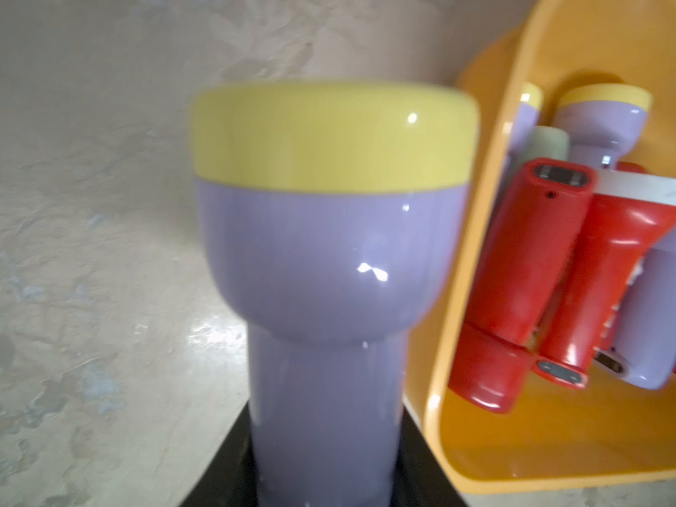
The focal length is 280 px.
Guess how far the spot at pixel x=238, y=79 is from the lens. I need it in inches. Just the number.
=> 6.0
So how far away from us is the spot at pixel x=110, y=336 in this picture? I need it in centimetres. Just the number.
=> 15.7
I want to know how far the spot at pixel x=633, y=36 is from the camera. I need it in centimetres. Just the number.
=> 14.7
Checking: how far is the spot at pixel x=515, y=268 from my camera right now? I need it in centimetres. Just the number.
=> 14.7
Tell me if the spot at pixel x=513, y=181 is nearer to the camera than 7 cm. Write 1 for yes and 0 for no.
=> 0
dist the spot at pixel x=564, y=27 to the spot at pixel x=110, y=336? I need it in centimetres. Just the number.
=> 28.1
